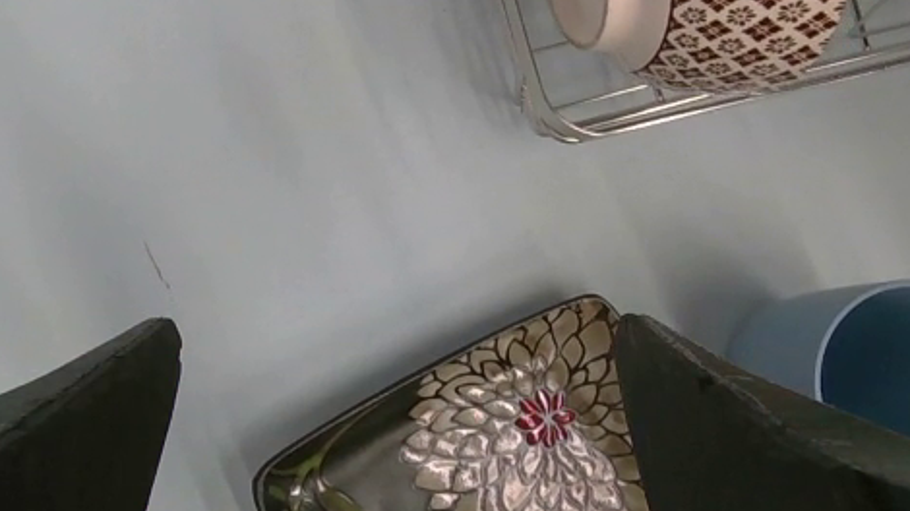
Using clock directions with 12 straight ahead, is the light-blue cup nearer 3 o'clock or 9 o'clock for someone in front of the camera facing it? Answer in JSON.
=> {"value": "9 o'clock"}
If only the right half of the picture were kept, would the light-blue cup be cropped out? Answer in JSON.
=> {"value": "no"}
